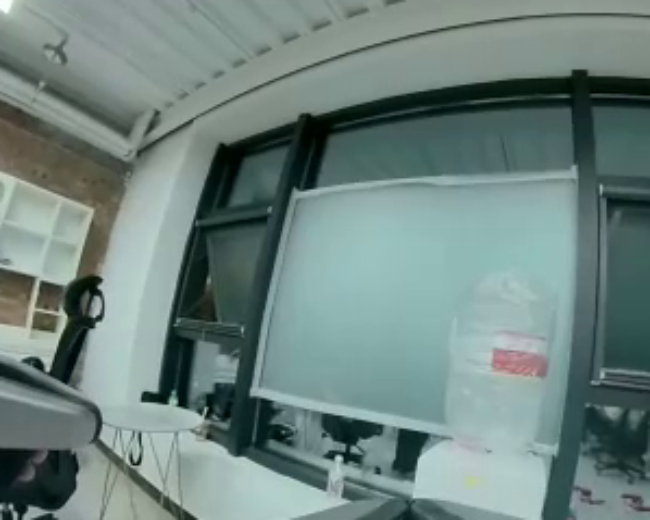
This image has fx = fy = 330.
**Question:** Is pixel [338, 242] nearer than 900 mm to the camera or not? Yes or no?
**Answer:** no

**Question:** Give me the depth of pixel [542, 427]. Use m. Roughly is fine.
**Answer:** 0.95

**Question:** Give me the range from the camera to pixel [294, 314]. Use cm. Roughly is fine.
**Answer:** 190

